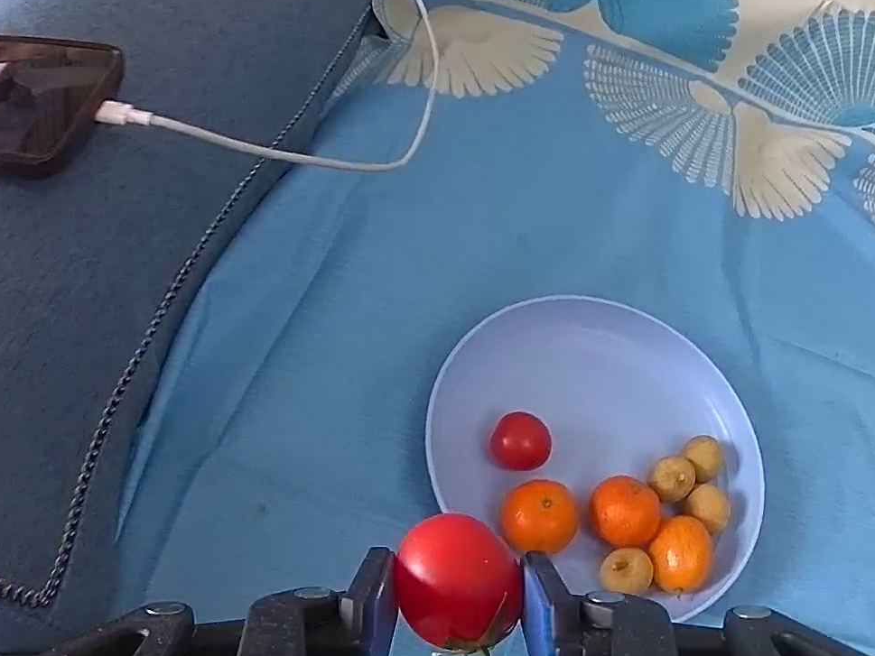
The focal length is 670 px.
Q1. Thinking about the red tomato @ column 456, row 578, would the small tomato @ column 519, row 439 need to go farther away from the camera or closer to the camera to end up in the same spot?
A1. closer

Q2. Centring the pale plate @ column 599, row 360 horizontally in the frame: does it need to travel right or left?
A2. left

Q3. one word, left or right: which side of the pale plate @ column 599, row 360 is the red tomato @ column 456, row 578 on in the picture?
A3. left

Q4. Is the small tomato @ column 519, row 439 less than 2 cm wide from edge to edge?
A4. No

Q5. To reach where the pale plate @ column 599, row 360 sits, must the red tomato @ column 456, row 578 move closer to the camera or farther from the camera?
A5. farther

Q6. As the frame is displayed, does the red tomato @ column 456, row 578 sit down or up from the small tomato @ column 519, row 439?
A6. down

Q7. which way does the red tomato @ column 456, row 578 move in the image to get to the pale plate @ column 599, row 360, up or down?
A7. up

